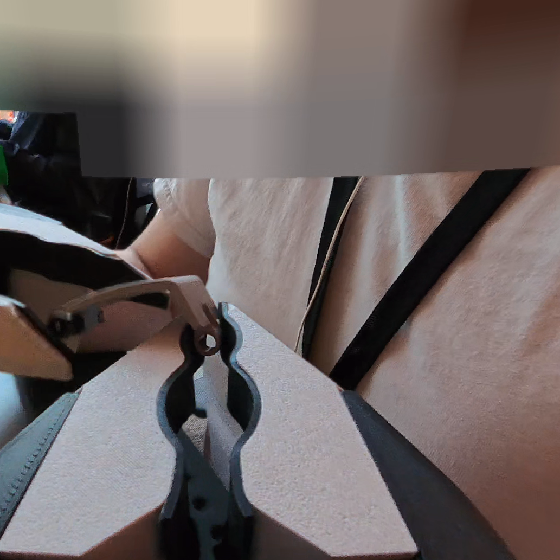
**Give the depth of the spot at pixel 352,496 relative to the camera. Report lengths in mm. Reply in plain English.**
The distance from the camera to the spot at pixel 352,496 is 70 mm.

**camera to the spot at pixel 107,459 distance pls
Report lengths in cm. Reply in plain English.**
Looking through the camera, the spot at pixel 107,459 is about 7.1 cm away.

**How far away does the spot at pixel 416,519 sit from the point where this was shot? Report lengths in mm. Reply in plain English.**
The spot at pixel 416,519 appears at a camera distance of 68 mm.

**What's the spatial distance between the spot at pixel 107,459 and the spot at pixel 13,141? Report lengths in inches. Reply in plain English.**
The Euclidean distance from the spot at pixel 107,459 to the spot at pixel 13,141 measures 50.2 in.

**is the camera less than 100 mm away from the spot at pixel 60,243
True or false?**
false

